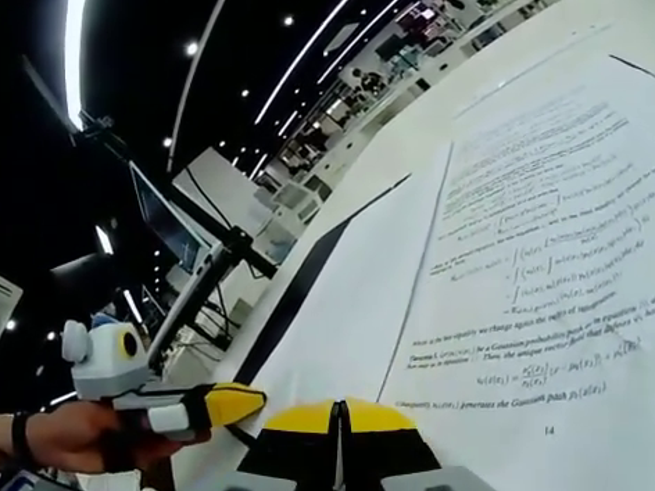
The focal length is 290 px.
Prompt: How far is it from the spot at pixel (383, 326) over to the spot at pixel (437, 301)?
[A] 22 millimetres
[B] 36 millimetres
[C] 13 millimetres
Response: B

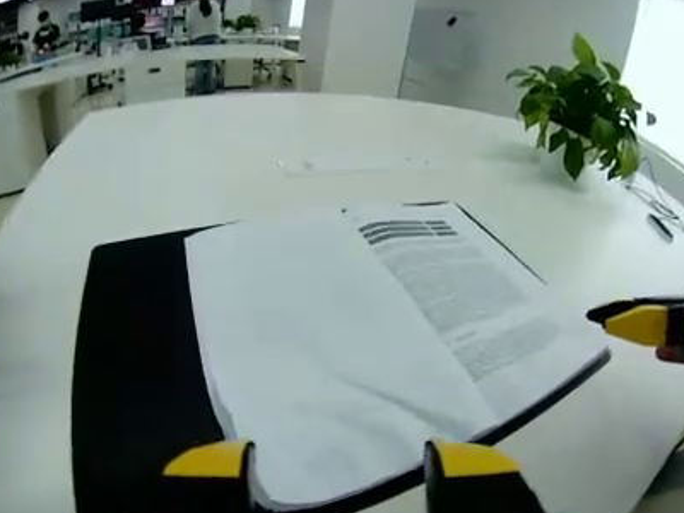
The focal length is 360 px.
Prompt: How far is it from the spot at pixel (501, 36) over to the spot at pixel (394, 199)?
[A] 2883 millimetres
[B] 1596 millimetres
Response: A

